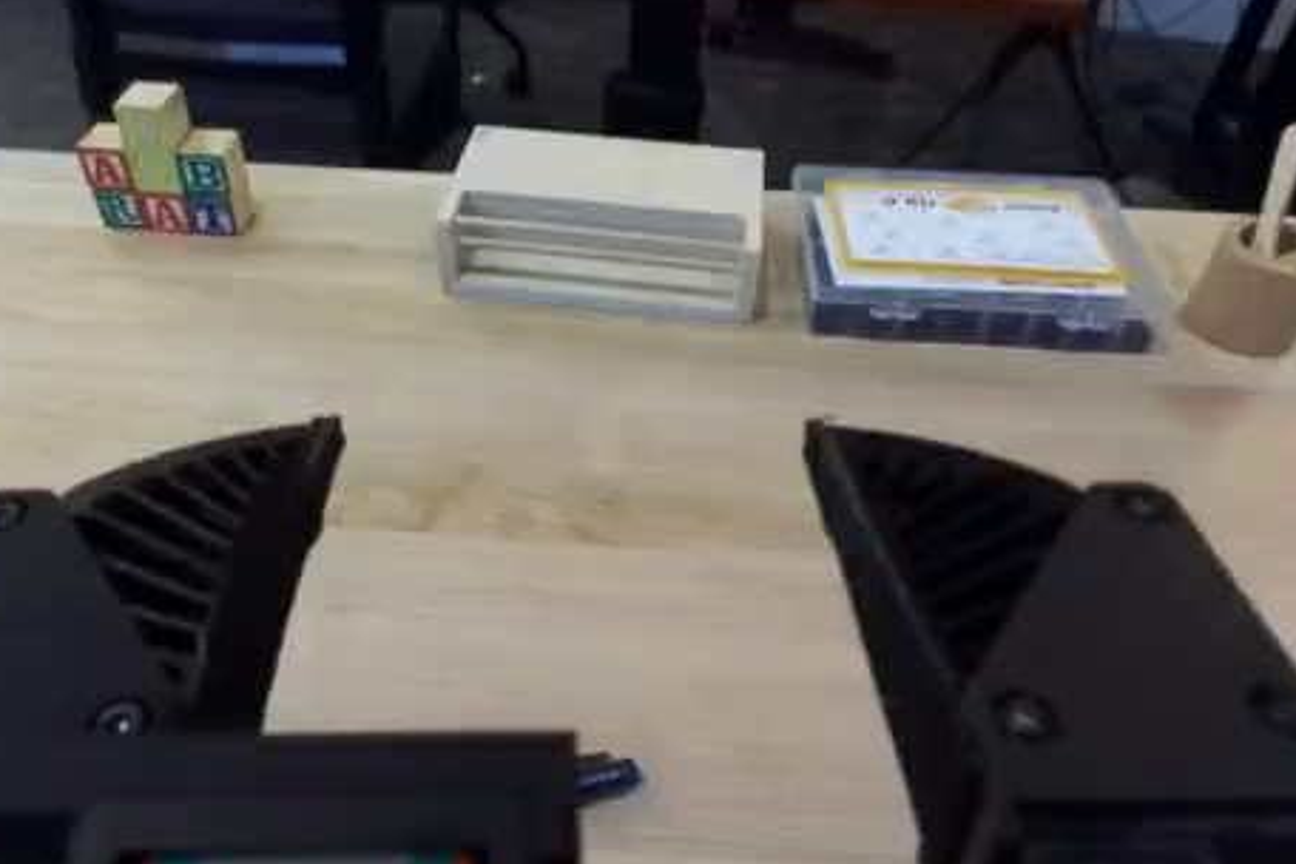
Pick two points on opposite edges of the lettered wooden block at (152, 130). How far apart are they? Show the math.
Actual span ≈ 6.5 cm
Edges: (152, 83), (152, 191)
Span in the image = 191 − 83 = 108 px
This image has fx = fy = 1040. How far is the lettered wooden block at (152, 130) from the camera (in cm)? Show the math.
Distance = focal length × actual span / span in the image = 1040 × 6.5 / 108 = 62.6 cm
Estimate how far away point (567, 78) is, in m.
2.789
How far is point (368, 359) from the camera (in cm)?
57.3
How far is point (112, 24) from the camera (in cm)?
156.4
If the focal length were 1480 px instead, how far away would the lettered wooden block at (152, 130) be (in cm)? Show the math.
Distance = focal length × actual span / span in the image = 1480 × 6.5 / 108 = 89.1 cm
